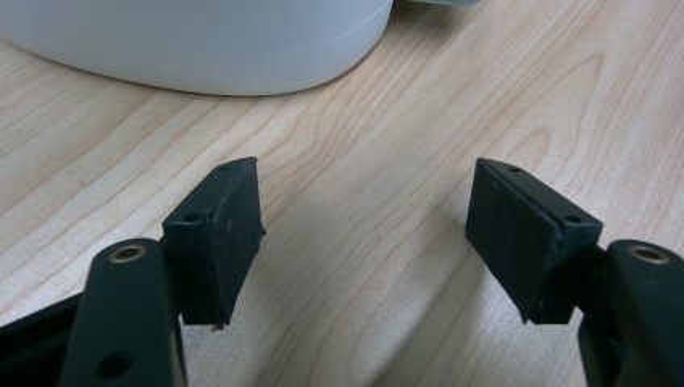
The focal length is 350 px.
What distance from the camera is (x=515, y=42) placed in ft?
0.468

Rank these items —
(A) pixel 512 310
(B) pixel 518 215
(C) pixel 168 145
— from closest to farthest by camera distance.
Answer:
1. (B) pixel 518 215
2. (A) pixel 512 310
3. (C) pixel 168 145

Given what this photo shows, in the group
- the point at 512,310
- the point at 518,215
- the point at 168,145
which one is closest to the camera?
the point at 518,215

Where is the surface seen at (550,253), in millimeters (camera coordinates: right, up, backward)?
(37, -11, -62)

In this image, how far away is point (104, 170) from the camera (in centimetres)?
11.5

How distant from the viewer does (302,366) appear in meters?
0.090

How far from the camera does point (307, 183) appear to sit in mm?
113

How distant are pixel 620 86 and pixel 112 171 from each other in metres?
0.186

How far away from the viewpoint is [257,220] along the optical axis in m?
0.095

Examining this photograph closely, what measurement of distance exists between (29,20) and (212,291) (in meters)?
0.119

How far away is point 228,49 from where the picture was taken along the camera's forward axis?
4.23 inches

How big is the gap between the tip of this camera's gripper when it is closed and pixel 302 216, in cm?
2.1

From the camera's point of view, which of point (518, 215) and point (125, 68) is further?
point (125, 68)

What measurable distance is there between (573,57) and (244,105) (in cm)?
13.1

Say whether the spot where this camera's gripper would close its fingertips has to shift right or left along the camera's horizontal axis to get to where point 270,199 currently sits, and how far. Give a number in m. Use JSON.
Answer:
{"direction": "left", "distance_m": 0.027}

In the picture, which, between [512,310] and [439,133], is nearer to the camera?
[512,310]

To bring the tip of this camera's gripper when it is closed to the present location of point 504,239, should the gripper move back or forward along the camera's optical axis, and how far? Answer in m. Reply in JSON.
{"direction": "back", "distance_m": 0.030}

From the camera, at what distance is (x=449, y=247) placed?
0.343ft

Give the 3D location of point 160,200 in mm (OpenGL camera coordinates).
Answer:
(-57, -2, -110)

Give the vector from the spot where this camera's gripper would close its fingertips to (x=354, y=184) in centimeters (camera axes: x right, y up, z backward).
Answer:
(-0.1, -0.2, -0.6)

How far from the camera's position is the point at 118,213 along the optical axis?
0.108 meters

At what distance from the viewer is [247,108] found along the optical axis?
0.414 feet

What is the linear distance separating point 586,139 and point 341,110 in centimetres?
8.7

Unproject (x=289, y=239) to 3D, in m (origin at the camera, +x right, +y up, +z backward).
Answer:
(-0.016, -0.014, -0.105)

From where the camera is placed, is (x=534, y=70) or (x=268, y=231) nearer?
(x=268, y=231)

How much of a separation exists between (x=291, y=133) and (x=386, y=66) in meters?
0.047

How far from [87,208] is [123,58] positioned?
5.2 centimetres
